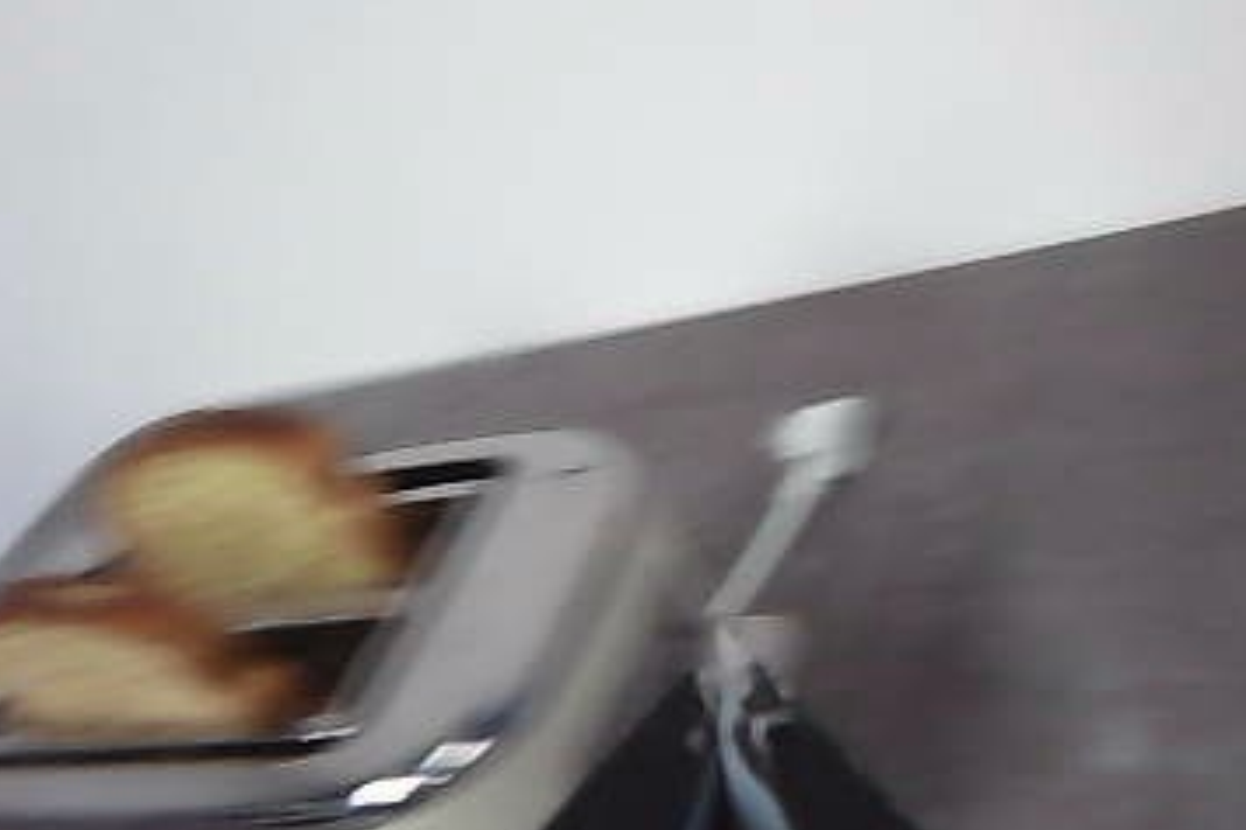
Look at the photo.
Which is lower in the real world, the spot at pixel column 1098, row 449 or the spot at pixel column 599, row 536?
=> The spot at pixel column 1098, row 449 is lower.
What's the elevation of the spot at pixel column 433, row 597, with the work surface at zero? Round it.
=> Its height is 0.18 m.
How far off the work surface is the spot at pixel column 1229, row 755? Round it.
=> Its height is 0.00 m.
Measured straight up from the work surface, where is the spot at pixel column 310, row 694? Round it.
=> Its height is 0.18 m.
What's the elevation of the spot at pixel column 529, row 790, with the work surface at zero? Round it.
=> It's 0.16 m up.
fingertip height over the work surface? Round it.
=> The drop is 0.33 m.
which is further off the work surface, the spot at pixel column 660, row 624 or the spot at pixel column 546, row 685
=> It's the spot at pixel column 546, row 685.
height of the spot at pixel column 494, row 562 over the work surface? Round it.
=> It's 0.18 m up.
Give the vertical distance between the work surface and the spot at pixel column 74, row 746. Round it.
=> Its height is 0.18 m.
